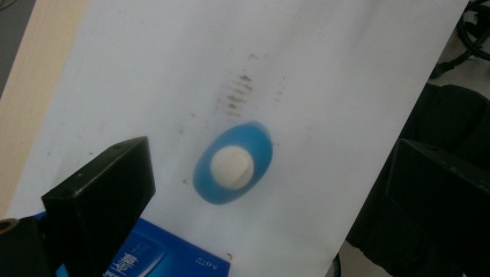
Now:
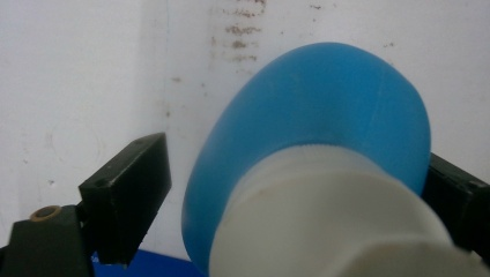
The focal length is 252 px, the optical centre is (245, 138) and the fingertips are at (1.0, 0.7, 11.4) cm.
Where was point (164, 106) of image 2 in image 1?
[180, 127]
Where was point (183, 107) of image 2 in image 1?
[191, 130]
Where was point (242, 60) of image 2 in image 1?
[232, 114]
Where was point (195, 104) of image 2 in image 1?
[199, 131]
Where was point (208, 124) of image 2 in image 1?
[203, 144]
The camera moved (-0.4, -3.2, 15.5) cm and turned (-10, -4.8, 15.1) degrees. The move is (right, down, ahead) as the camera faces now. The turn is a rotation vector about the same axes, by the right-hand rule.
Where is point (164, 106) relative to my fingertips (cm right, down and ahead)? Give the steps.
In image 1: (180, 127)
Lens distortion: small
Corrected for the turn = (180, 127) rotated by (10, 4.8, -15.1) degrees = (195, 98)
Disparity in x = 195 - 164 = 31 px
Pixels from centre = 195 - 245 = -50 px
Depth = (focal length * move right - pixels from centre * move ahead) / disparity = (252 * (-0.4) - (-50) * 15.5) / 31 = (-100.8 - (-775)) / 31 = 674.2 / 31 = 21.7 cm
Right of the camera = (x - centre x) * depth / focal length = (164 - 245) * 21.7 / 252 = -7.0 cm
Down from the camera = (y - centre y) * depth / focal length = (106 - 138) * 21.7 / 252 = -2.8 cm
Offset = (right, down, depth) - fingertips = (-7.0, -2.8, 21.7) - (1.0, 0.7, 11.4) = (-8.0, -3.5, 10.3) cm
Would closing now pinch that exact spot? no
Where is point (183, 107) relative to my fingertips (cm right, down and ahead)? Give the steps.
In image 1: (191, 130)
Lens distortion: small
Corrected for the turn = (191, 130) rotated by (10, 4.8, -15.1) degrees = (206, 98)
Disparity in x = 206 - 183 = 23 px
Pixels from centre = 206 - 245 = -39 px
Depth = (focal length * move right - pixels from centre * move ahead) / disparity = (252 * (-0.4) - (-39) * 15.5) / 23 = (-100.8 - (-604.5)) / 23 = 503.7 / 23 = 21.9 cm
Right of the camera = (x - centre x) * depth / focal length = (183 - 245) * 21.9 / 252 = -5.4 cm
Down from the camera = (y - centre y) * depth / focal length = (107 - 138) * 21.9 / 252 = -2.7 cm
Offset = (right, down, depth) - fingertips = (-5.4, -2.7, 21.9) - (1.0, 0.7, 11.4) = (-6.4, -3.4, 10.5) cm
Would closing now pinch that exact spot? no
